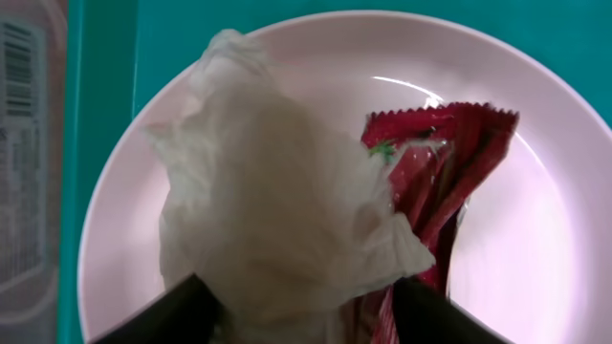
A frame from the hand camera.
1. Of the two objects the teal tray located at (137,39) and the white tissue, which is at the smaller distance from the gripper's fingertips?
The white tissue
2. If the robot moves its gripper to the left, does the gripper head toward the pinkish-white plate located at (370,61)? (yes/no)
No
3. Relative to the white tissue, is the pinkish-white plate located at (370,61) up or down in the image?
Up
